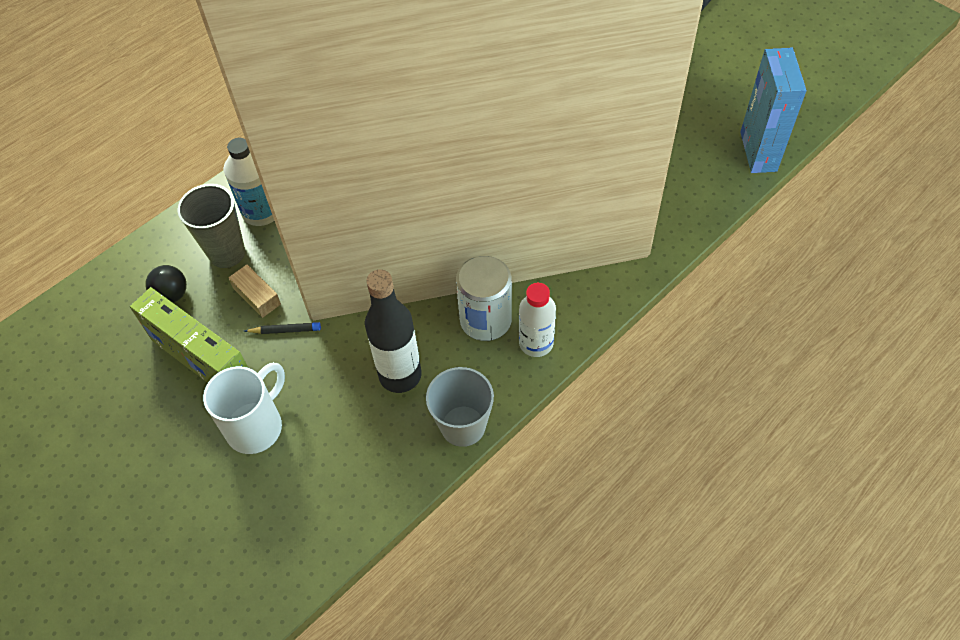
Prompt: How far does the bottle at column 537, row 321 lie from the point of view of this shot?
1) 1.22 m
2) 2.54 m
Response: 1) 1.22 m

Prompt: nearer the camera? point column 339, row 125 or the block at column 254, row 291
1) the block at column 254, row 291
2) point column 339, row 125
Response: 2) point column 339, row 125

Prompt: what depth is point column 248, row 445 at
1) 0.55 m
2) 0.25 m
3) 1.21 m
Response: 3) 1.21 m

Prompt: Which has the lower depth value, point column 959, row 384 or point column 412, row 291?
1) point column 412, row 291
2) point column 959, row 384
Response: 1) point column 412, row 291

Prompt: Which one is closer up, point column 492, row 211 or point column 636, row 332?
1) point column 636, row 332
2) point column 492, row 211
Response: 2) point column 492, row 211

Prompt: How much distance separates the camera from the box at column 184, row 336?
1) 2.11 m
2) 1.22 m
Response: 2) 1.22 m

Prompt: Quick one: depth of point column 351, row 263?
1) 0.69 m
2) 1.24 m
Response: 2) 1.24 m

